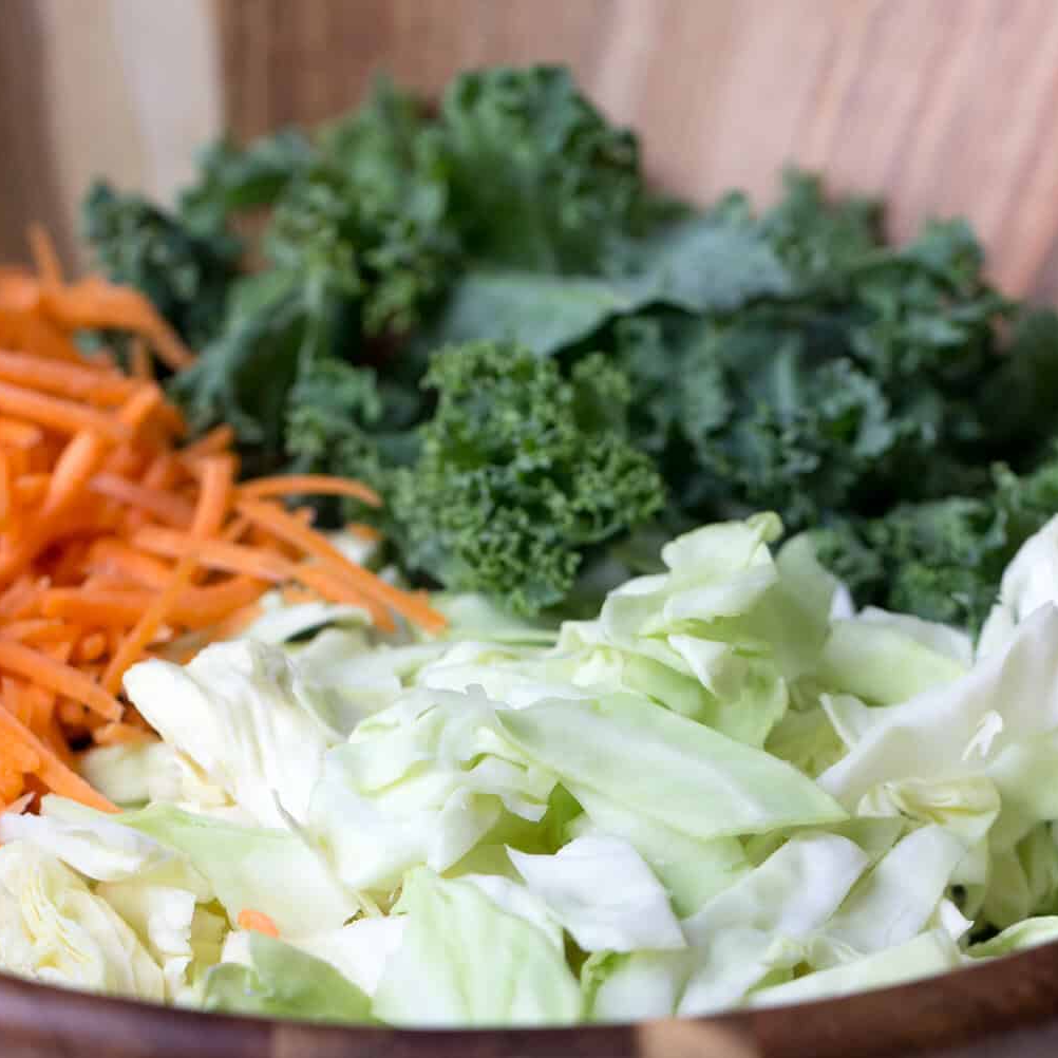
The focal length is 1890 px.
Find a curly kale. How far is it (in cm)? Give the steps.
Pixel: (518, 476)
Edges: (439, 581), (604, 362)
Span in the image = sqrt((604 - 439)^2 + (581 - 362)^2) = 274 px
Physical span: about 5.0 cm
Distance = focal length * physical span / span in the image = 1890 * 5.0 / 274 = 34.5 cm
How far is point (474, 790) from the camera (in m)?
0.28
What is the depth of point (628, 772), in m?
0.28
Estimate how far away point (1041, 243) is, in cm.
40.6
